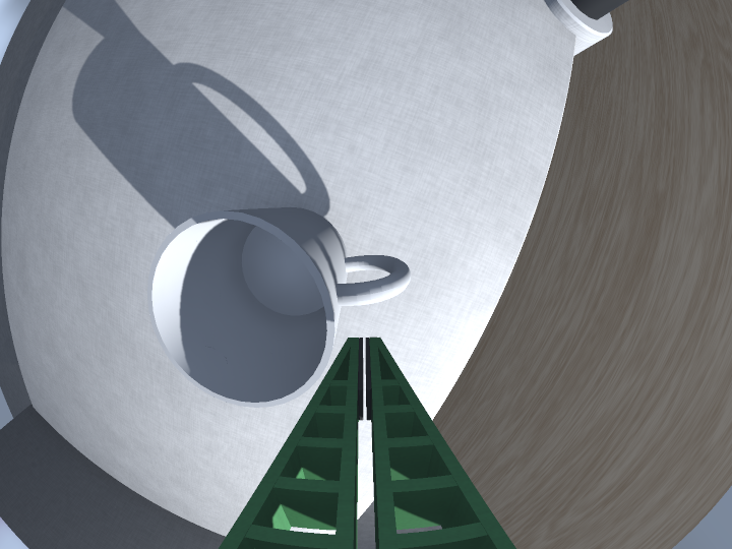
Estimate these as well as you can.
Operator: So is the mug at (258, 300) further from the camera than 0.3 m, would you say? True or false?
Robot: False.
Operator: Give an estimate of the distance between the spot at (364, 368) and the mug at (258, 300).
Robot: About 0.106 m.
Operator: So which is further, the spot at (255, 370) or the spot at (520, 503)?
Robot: The spot at (520, 503).
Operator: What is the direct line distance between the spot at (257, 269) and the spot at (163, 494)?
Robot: About 0.483 m.
